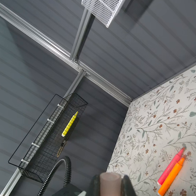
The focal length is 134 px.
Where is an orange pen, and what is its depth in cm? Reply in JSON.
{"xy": [171, 178], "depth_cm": 35.8}
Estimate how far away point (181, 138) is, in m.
0.407
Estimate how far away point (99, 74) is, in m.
0.883
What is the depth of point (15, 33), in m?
0.749
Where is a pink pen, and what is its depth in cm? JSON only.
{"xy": [171, 166], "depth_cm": 37.3}
